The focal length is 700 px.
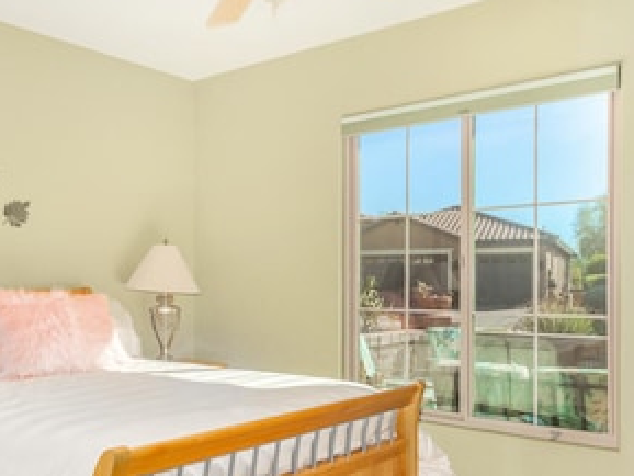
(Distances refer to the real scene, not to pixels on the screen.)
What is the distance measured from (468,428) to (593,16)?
80.7 inches

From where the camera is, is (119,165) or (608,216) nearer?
(608,216)

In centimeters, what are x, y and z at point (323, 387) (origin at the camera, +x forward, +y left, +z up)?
(275, -2, -58)

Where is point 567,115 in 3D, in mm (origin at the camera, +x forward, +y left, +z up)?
(3681, -1156, 571)

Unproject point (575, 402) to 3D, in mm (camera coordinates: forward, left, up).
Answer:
(3558, -1200, -793)

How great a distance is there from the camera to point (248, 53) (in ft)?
14.7

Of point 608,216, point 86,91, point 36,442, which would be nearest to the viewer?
point 36,442

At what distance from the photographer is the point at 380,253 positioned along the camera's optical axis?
165 inches

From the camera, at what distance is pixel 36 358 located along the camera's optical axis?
2.90 meters

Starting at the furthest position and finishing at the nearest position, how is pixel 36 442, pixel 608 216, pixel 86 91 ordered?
pixel 86 91, pixel 608 216, pixel 36 442

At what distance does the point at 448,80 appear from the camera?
3918mm

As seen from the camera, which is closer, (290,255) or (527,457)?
(527,457)

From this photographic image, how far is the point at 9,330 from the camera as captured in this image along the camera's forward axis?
2.89 meters

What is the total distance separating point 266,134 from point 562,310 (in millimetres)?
2047

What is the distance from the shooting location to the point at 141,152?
4.54m

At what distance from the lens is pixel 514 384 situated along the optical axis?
3.73 meters

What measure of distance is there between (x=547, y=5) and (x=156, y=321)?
2.76 metres

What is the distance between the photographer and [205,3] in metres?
3.64

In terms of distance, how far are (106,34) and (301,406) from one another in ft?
8.73

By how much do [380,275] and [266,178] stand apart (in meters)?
0.99

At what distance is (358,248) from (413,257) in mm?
339

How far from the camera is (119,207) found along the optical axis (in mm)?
4357

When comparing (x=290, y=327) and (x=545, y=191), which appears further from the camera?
(x=290, y=327)
